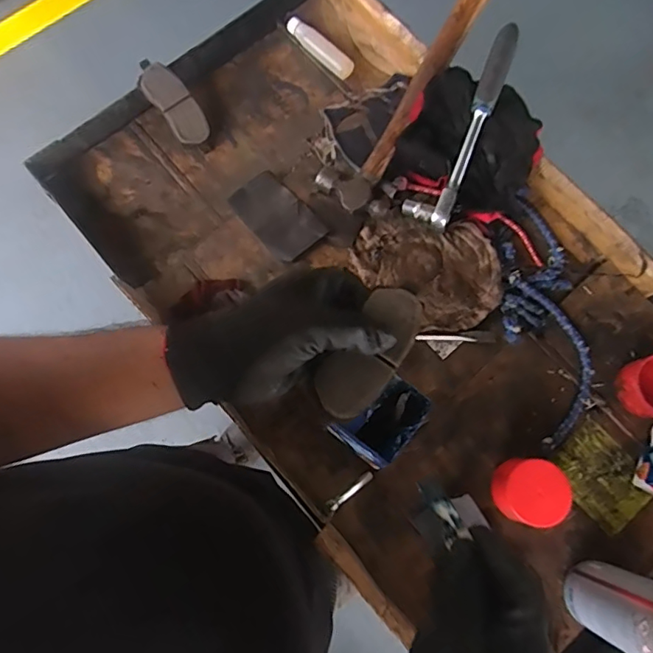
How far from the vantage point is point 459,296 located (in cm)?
61.1

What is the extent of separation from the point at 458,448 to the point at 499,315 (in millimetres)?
160

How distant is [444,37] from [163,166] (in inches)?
14.96

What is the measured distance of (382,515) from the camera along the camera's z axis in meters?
0.546

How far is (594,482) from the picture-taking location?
566 mm

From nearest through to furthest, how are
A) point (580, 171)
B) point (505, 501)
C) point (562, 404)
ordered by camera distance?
point (505, 501)
point (562, 404)
point (580, 171)

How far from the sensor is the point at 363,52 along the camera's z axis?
708mm

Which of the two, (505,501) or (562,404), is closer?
(505,501)

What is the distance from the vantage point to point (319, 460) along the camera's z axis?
1.799ft

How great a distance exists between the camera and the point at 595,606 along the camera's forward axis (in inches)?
18.70

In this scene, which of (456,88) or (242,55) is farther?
(242,55)

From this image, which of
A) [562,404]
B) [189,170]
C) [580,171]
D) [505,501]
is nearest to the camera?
[505,501]

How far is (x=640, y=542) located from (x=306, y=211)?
0.520 m

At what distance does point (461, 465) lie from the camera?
0.563 m

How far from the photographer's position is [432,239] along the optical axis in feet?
2.067

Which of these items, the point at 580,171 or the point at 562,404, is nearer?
the point at 562,404

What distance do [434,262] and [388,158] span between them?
13.8cm

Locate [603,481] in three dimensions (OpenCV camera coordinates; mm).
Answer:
(303, 170, 568)

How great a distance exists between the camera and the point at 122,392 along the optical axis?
0.327m

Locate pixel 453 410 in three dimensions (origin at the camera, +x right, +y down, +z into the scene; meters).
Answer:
(0.143, 0.095, 0.581)

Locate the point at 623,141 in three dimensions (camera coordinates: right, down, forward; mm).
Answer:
(1032, -641, 1799)

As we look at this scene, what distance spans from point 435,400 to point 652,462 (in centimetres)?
22.8

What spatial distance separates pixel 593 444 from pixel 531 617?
1.008ft
